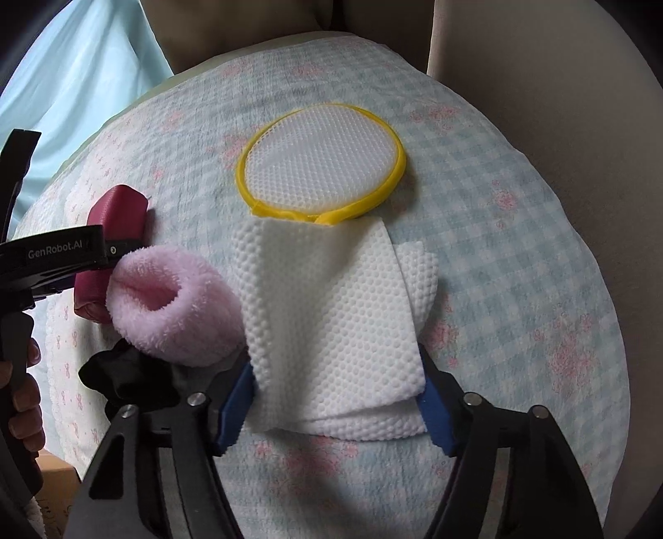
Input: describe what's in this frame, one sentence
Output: A gripper reaches toward a folded white textured cloth on a checkered floral fabric, with a yellow-rimmed white mesh disc, a fluffy pink item, a dark red item and a black cloth-like item nearby.
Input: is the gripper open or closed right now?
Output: The gripper is open.
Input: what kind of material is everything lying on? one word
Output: Fabric
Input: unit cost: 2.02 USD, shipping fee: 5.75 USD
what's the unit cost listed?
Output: 2.02 USD
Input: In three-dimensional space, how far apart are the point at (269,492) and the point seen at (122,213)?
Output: 21.4 cm
